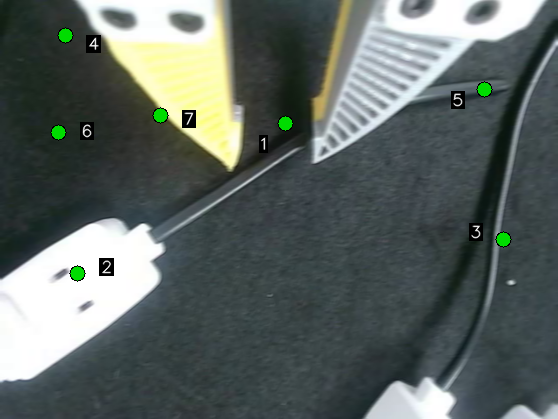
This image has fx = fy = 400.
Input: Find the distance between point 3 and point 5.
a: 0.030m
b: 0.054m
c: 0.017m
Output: b
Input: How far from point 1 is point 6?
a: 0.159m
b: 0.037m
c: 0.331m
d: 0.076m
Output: d
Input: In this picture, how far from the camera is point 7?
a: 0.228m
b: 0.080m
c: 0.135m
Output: c
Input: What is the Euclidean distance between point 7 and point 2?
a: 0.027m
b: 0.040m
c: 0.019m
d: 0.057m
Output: d
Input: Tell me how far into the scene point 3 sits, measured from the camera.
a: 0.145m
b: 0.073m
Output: a
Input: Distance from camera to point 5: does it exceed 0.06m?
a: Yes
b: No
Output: a
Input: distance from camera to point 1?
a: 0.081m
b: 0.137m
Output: b
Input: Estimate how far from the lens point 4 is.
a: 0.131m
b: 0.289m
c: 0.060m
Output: a
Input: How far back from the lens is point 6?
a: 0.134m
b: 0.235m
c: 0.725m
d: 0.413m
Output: a
